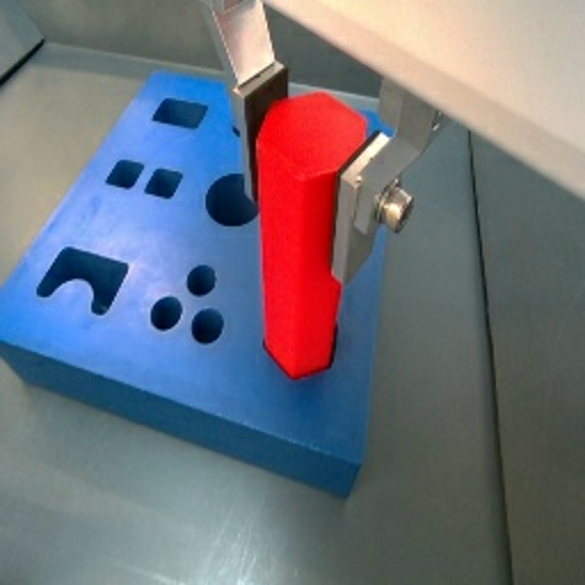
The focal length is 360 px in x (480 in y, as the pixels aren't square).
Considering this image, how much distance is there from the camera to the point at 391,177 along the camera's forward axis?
4.09 inches

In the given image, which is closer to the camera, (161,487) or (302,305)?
(302,305)

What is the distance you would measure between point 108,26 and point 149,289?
0.36 m

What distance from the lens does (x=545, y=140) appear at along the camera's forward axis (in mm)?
64

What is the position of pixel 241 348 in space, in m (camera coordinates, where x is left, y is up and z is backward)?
(0.025, -0.023, -0.197)

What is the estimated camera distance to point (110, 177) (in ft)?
0.88

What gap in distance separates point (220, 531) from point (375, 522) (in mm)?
88

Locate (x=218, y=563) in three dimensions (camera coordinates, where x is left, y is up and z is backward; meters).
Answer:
(0.037, -0.111, -0.193)

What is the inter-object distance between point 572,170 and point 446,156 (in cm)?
32.7

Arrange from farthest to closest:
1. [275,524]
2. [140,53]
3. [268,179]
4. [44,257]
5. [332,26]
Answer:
[140,53], [44,257], [275,524], [268,179], [332,26]

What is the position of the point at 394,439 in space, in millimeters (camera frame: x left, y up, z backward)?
(-68, -70, -224)

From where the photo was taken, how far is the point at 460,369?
0.25 meters

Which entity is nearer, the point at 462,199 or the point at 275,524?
the point at 275,524

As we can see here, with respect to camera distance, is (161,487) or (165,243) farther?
(165,243)

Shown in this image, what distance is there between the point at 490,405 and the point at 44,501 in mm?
281

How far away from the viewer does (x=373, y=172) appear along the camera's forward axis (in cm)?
10.6

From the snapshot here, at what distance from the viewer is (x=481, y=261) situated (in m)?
0.29

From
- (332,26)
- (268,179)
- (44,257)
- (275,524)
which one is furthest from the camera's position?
(44,257)

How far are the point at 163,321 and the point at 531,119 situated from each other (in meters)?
0.20

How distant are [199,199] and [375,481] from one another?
0.18 metres

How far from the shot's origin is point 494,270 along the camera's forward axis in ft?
0.89

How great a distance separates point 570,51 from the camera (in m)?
0.06

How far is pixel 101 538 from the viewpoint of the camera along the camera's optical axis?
0.20 m
